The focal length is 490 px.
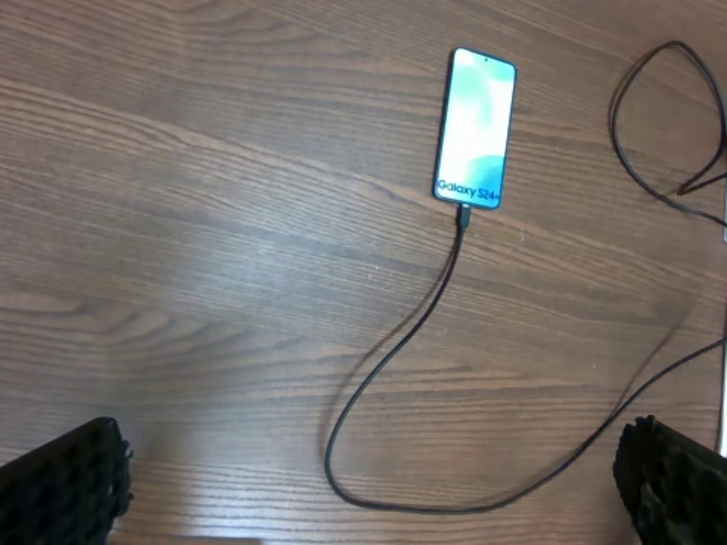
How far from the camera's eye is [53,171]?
39.0 cm

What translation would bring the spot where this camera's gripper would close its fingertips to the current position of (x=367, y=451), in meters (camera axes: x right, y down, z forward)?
(0.005, 0.139, 0.378)

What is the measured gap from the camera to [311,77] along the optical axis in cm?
45.6

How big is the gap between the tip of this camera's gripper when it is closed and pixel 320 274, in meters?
0.367

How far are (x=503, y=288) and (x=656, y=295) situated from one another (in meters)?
0.217

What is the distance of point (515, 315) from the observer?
0.526 m

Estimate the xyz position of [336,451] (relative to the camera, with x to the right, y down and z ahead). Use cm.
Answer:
(-2.5, 16.9, 46.4)

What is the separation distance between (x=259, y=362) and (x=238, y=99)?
0.771ft

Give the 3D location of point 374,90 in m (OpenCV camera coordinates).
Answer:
(0.011, -0.176, 0.475)

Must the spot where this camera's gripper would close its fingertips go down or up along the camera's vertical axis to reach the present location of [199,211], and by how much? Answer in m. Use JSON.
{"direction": "up", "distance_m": 0.087}

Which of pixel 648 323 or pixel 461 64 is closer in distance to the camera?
pixel 461 64

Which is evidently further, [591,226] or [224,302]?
[591,226]

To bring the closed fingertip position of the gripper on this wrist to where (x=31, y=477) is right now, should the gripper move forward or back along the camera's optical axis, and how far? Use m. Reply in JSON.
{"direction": "back", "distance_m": 0.024}

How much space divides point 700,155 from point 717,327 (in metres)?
0.220

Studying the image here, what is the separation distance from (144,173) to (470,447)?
1.336 ft

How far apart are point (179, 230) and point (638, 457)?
15.71 inches

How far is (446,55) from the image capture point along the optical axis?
500 mm

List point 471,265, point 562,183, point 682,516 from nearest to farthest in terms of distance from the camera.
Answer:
point 682,516, point 471,265, point 562,183

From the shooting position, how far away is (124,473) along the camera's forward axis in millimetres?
102

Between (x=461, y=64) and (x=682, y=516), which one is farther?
(x=461, y=64)

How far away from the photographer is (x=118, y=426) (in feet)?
1.327

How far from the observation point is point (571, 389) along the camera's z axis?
1.805 feet

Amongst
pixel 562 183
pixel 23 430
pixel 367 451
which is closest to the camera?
pixel 23 430

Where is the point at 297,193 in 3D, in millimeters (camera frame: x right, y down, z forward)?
(-60, -73, 451)

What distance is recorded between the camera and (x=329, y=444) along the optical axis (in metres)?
0.461

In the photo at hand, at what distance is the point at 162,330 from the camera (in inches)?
16.35

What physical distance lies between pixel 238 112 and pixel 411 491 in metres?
0.396
